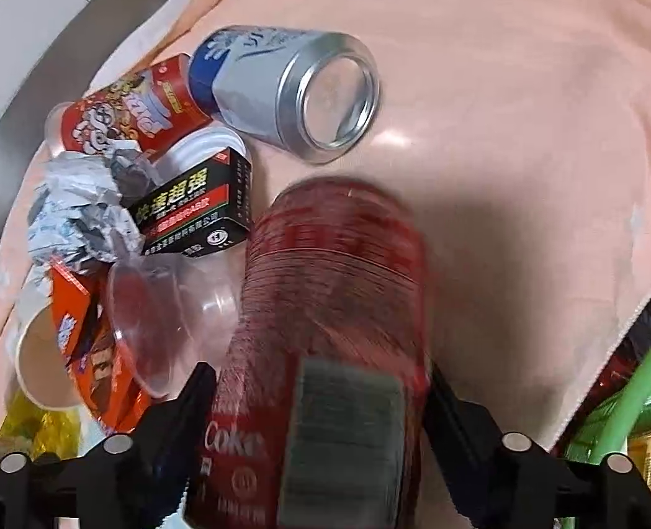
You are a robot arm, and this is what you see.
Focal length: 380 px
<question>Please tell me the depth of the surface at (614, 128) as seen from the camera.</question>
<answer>The depth is 0.132 meters.</answer>
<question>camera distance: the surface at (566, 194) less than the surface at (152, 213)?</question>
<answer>Yes.</answer>
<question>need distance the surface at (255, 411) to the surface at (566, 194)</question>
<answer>Approximately 0.142 meters.</answer>
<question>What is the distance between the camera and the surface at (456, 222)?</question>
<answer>About 0.153 meters.</answer>
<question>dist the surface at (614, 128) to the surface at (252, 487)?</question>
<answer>Approximately 0.196 meters.</answer>
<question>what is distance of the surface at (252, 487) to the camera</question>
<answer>I'd estimate 0.071 meters.</answer>
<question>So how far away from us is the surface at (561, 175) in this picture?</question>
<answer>The depth is 0.138 meters.</answer>
